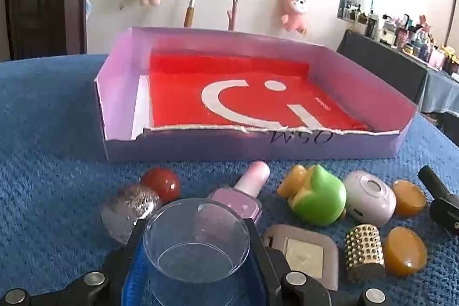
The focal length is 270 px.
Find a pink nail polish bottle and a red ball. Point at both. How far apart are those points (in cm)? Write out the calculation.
Pink nail polish bottle: at (240, 199), depth: about 16.3 cm
Red ball: at (160, 179), depth: about 16.8 cm
Difference in the image plane: about 5.1 cm
Depth difference = 16.8 - 16.3 = 0.5 cm
Straight-line distance = sqrt(difference in the image plane^2 + depth difference^2) = sqrt(5.1^2 + 0.5^2) = 5.1 cm
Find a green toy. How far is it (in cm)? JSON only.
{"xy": [316, 195], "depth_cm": 15.9}
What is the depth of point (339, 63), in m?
0.350
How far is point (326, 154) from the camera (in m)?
0.230
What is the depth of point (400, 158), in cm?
25.5
